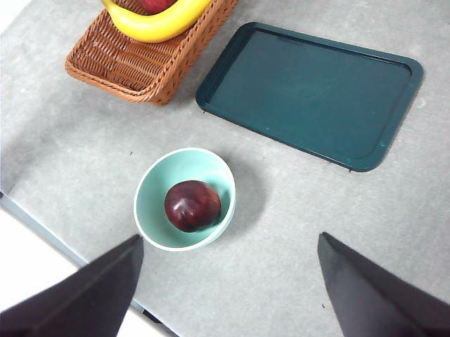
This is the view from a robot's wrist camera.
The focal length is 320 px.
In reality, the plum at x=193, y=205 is 2.4 in wide.
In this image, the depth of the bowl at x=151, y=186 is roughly 15.0 in.
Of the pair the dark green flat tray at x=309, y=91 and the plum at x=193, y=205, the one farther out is the dark green flat tray.
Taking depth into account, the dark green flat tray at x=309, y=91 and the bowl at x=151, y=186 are 9.3 in apart.
